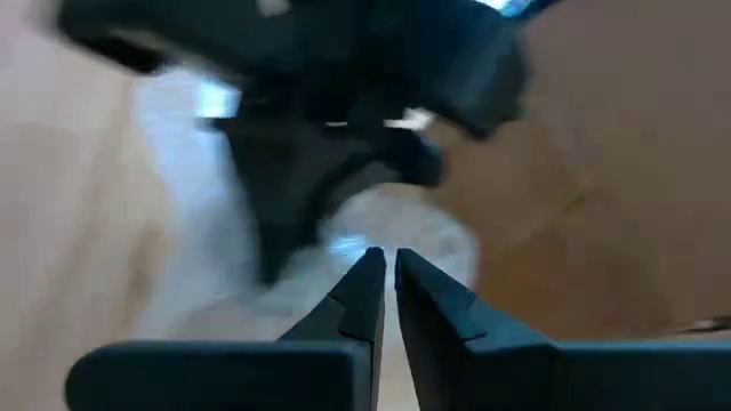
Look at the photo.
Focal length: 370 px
the surface at (88, 175) distance from lens:
10.0 inches
farther object (the surface at (42, 360) | the surface at (455, 293)):
The surface at (42, 360)
the surface at (95, 207) vs the surface at (283, 217) depth delta:
3.6 inches
the surface at (163, 331) depth (from camera):
8.8 inches
camera depth of the surface at (30, 289):
8.1 inches
